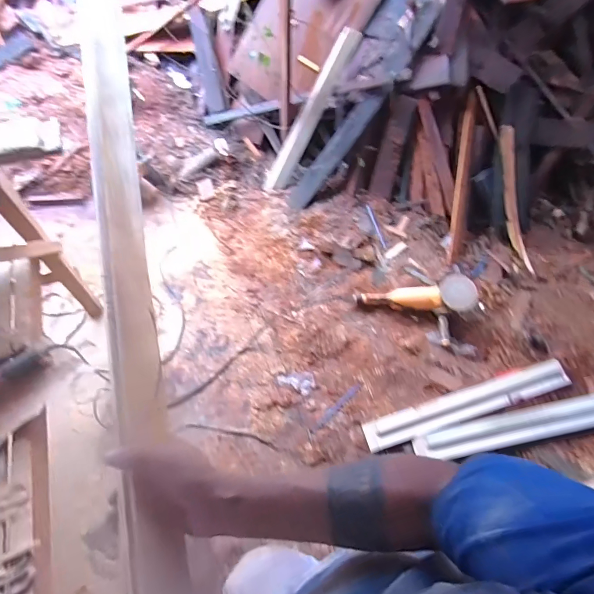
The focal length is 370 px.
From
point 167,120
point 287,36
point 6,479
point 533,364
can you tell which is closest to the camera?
point 6,479

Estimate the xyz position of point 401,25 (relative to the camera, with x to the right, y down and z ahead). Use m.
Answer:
(0.522, -1.340, 1.806)

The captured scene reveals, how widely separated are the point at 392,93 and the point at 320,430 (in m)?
1.651

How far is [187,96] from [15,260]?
60.26 inches

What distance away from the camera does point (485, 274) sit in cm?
172.3

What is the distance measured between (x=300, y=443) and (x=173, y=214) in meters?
1.348

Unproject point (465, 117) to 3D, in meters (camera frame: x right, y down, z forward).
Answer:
(0.866, -0.917, 1.846)

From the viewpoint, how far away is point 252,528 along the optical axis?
35.9 cm

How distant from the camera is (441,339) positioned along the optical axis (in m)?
1.520

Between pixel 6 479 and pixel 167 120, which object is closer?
pixel 6 479

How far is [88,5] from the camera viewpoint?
0.761 meters

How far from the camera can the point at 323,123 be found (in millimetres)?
1929

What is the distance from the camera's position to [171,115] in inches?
86.75

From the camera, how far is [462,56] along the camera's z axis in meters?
1.801

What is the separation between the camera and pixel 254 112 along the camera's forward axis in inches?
80.84

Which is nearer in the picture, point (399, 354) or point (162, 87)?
point (399, 354)

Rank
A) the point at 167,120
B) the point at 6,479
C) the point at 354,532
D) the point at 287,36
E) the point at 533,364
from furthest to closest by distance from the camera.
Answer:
the point at 167,120 → the point at 287,36 → the point at 533,364 → the point at 6,479 → the point at 354,532

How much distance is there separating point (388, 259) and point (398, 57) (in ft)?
3.344

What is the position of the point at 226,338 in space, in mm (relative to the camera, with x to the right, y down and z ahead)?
(-307, 187, 1637)

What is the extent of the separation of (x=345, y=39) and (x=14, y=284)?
178.8 cm

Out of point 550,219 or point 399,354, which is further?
point 550,219

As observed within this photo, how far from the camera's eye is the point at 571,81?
69.27 inches

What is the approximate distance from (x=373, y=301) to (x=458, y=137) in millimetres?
996
